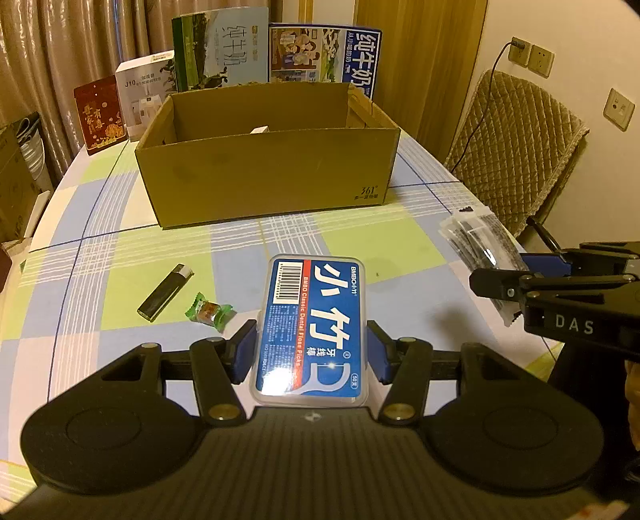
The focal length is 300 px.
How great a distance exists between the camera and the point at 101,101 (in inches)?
18.18

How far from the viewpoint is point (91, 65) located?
933 mm

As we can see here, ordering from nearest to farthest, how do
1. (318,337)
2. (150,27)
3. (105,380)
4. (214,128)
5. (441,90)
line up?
(105,380) → (318,337) → (214,128) → (441,90) → (150,27)

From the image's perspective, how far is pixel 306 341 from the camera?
0.425 ft

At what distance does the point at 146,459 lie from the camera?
40 mm

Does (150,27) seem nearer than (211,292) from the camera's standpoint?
No

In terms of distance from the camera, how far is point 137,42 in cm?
95.7

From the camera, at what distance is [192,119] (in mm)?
462

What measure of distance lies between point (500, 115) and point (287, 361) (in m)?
0.968

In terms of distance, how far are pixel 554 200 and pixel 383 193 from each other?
66.0cm

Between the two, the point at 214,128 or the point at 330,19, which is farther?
the point at 330,19

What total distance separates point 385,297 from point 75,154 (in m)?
1.726

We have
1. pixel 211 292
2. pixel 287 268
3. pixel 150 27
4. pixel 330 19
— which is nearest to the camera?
pixel 287 268

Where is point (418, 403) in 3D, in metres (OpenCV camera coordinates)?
(0.026, 0.036, 0.063)

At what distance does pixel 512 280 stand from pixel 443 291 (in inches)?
7.78

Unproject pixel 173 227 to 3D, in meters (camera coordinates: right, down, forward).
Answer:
(-0.195, -0.037, 0.387)

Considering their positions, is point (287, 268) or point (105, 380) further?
point (287, 268)

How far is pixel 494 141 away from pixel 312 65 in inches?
23.87

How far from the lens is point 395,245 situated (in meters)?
0.384

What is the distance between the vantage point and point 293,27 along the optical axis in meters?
0.525

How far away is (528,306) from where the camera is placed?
11.4 cm

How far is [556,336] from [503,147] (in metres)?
0.883

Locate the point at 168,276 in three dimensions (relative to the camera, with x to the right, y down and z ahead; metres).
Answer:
(-0.166, 0.026, 0.317)
